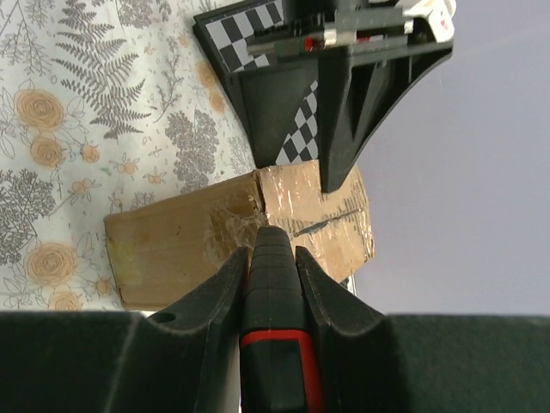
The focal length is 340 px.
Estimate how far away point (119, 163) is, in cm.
37.4
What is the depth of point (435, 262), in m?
0.699
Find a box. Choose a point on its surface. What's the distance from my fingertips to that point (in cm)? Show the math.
Where the fingertips would meet: at (272, 253), depth ≈ 14.9 cm
Box: at (168, 244), depth ≈ 28.2 cm
Forward = object depth - fingertip depth = 28.2 - 14.9 = 13.3 cm
Right of the fingertips ≈ -8.8 cm
Down from the fingertips ≈ 1.0 cm
Distance = √(forward² + right² + down²) = √(13.3² + (-8.8)² + 1.0²) = 16.0 cm
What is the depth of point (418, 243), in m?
0.717
